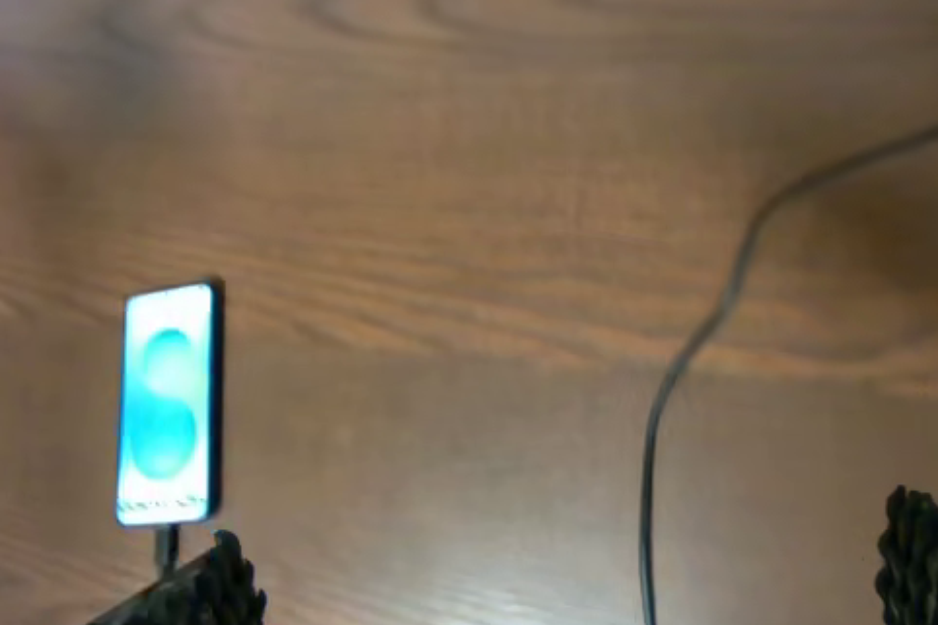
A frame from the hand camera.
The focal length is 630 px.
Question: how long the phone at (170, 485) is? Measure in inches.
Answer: Looks like 6.1 inches.

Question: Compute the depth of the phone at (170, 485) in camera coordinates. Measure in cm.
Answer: Somewhere near 40.2 centimeters.

